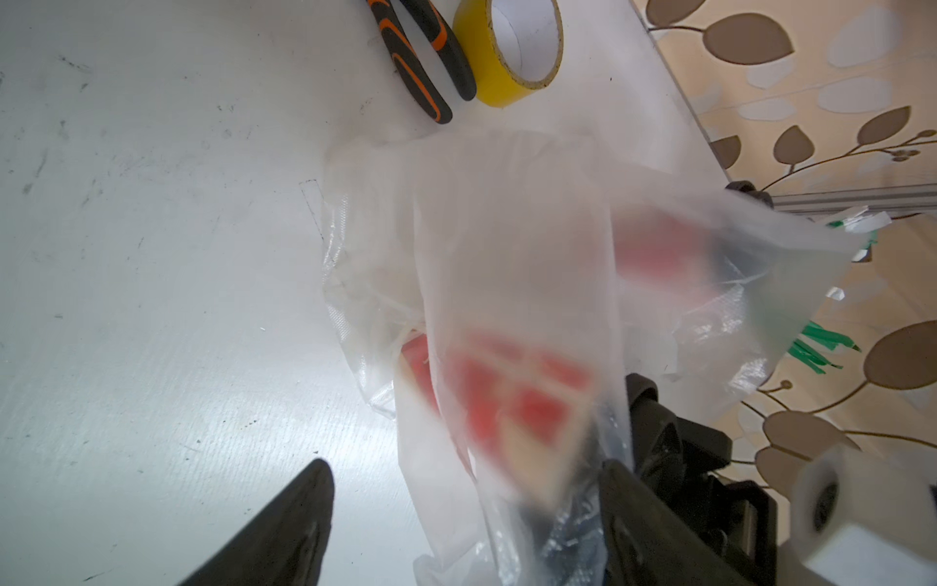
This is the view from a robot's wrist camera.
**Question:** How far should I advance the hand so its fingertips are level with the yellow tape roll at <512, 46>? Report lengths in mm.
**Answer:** Looks like 326 mm.

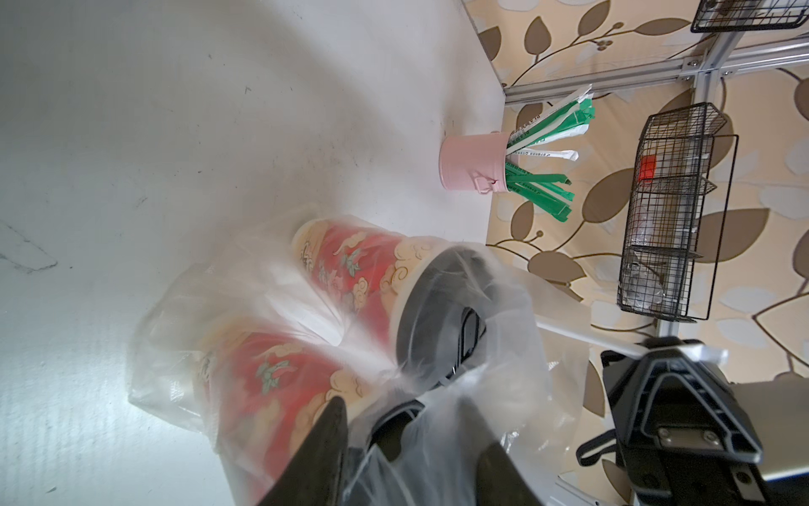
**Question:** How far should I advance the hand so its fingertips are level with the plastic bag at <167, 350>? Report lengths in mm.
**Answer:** Looks like 83 mm.

